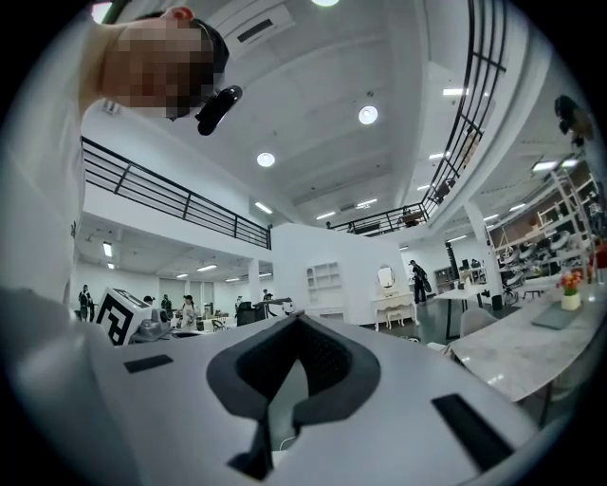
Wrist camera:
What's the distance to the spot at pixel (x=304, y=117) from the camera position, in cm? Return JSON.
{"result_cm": 349.3}
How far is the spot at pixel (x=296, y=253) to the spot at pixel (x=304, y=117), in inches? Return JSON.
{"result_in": 168.1}
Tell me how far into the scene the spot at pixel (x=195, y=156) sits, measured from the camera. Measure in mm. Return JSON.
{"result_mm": 3113}
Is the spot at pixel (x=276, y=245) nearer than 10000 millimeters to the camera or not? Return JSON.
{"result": true}
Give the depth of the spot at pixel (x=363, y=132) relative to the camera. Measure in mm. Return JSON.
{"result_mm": 3986}
